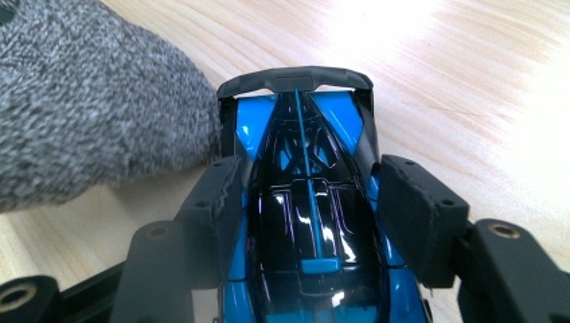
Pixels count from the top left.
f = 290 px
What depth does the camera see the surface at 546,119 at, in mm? about 158 mm
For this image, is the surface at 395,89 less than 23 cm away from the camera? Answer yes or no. yes
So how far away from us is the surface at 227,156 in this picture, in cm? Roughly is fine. about 10 cm
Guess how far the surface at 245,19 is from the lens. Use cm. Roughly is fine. about 21 cm
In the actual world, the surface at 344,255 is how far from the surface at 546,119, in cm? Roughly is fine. about 16 cm
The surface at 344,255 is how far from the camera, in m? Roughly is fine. about 0.08 m
